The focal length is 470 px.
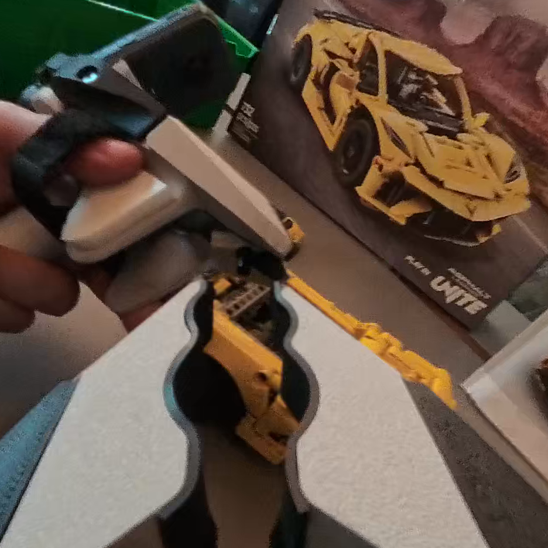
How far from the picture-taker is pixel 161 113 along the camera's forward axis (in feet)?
0.557

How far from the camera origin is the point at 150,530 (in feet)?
0.203

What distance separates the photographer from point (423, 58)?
492 millimetres

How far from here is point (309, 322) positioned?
113 millimetres

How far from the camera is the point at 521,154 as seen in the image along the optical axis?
0.456 m

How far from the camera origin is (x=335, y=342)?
10.6 cm

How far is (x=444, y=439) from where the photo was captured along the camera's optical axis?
80 mm

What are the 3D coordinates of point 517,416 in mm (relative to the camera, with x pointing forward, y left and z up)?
(381, -196, -119)

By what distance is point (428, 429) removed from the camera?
8.2cm

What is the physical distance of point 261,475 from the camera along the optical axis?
25.1 centimetres
